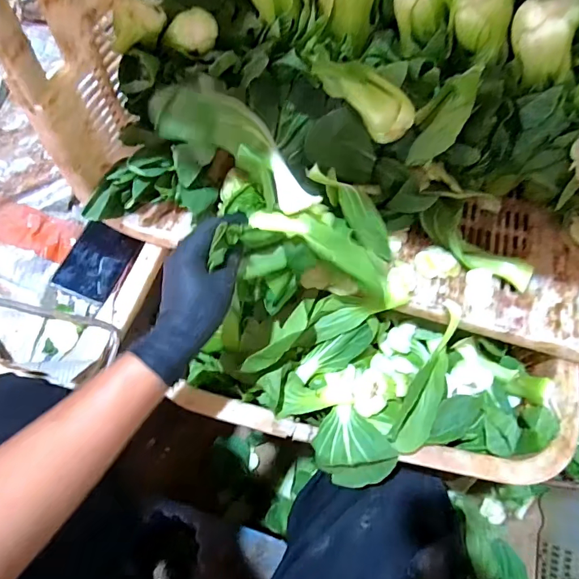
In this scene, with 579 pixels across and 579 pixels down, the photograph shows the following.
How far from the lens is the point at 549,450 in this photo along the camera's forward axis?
445 millimetres

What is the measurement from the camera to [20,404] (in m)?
0.396

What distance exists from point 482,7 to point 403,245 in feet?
0.823

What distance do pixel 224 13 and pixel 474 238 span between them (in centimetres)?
40.2

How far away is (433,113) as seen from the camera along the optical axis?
443 millimetres

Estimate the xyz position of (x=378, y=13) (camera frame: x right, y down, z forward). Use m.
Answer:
(0.095, -0.293, 0.449)

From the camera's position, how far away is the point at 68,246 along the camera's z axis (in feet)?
1.933

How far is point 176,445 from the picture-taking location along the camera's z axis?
37.09 inches

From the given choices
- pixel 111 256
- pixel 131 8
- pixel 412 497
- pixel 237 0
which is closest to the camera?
pixel 131 8

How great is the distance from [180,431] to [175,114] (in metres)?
0.725

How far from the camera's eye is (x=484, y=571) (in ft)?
2.693

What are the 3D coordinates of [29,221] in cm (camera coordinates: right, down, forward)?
(-35.7, -9.4, 59.2)

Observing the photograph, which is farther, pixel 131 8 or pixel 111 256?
pixel 111 256

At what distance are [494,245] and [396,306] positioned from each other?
0.171 meters

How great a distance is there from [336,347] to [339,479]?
144 millimetres

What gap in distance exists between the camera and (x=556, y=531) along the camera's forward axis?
791 mm

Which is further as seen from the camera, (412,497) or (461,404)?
(412,497)

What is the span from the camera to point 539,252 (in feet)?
1.726

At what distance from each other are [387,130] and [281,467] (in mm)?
754

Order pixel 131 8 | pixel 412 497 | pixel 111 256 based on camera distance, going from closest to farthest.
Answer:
1. pixel 131 8
2. pixel 412 497
3. pixel 111 256

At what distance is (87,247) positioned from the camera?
1.905ft

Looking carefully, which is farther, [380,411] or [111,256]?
[111,256]

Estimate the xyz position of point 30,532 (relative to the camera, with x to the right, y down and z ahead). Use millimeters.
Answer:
(-173, 163, 290)
